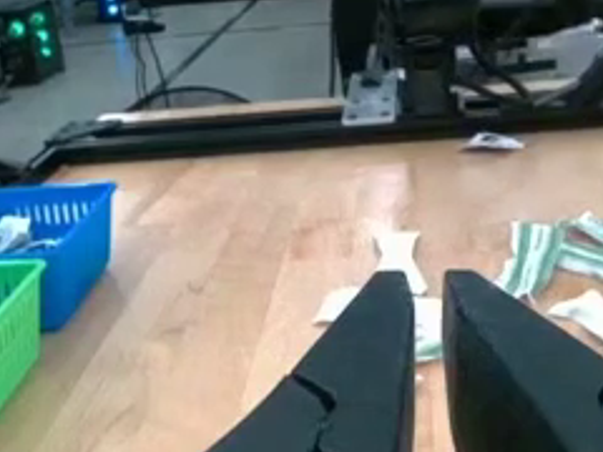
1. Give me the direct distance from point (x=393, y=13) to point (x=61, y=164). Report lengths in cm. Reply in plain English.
The estimated distance from point (x=61, y=164) to point (x=393, y=13) is 36 cm.
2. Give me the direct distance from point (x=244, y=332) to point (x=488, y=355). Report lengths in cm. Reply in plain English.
The estimated distance from point (x=488, y=355) to point (x=244, y=332) is 40 cm.
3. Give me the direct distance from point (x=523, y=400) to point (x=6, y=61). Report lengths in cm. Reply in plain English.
The estimated distance from point (x=6, y=61) to point (x=523, y=400) is 418 cm.
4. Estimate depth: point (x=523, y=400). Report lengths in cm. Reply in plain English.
Point (x=523, y=400) lies at roughly 7 cm from the camera.
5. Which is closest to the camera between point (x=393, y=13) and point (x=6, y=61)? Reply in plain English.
From the camera's viewpoint, the closer of point (x=393, y=13) and point (x=6, y=61) is point (x=393, y=13).
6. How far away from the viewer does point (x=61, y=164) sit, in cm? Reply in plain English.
The estimated depth of point (x=61, y=164) from the camera is 81 cm.
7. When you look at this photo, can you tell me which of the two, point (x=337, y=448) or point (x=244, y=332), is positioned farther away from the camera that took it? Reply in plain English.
Of point (x=337, y=448) and point (x=244, y=332), the one sitting further away is point (x=244, y=332).
